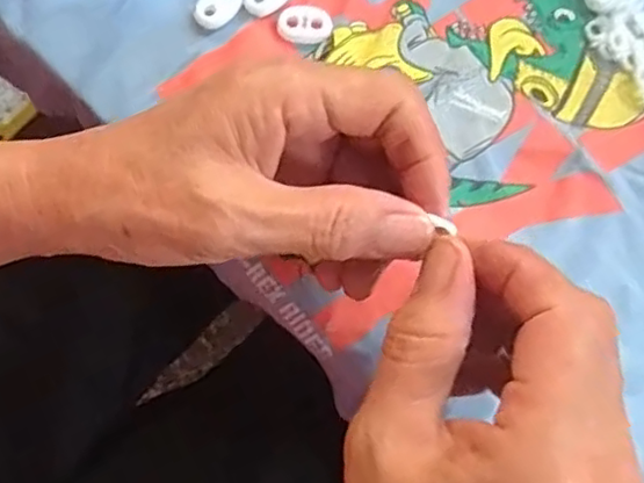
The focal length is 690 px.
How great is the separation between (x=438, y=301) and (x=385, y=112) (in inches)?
2.30

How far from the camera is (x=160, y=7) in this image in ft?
0.95

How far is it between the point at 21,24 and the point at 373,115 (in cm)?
17.2

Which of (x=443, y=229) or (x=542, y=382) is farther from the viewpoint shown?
(x=443, y=229)

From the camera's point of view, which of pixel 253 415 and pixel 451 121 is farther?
pixel 253 415

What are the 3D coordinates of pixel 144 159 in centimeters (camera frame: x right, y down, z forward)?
(-5.4, -2.5, 20.6)

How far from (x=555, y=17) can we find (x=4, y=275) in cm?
31.7

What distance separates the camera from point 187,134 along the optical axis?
20.6cm

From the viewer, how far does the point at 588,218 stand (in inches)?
11.61

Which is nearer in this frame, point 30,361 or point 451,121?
point 451,121

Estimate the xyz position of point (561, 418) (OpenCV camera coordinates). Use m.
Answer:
(0.059, 0.044, 0.184)

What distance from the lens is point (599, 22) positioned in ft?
1.00

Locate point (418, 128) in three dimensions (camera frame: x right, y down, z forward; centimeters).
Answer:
(2.8, -3.4, 21.3)

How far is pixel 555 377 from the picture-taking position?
0.614 feet

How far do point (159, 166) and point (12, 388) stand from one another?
0.25 m

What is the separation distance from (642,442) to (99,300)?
28.5cm

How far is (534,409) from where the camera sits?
0.611 feet

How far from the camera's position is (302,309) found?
0.28m

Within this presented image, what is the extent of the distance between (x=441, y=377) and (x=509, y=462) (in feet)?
0.10

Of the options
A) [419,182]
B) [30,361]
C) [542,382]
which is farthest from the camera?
[30,361]

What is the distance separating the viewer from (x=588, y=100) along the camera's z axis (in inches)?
11.82

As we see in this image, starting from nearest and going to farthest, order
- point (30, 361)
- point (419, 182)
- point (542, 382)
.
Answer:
point (542, 382), point (419, 182), point (30, 361)

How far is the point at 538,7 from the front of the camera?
0.31 metres
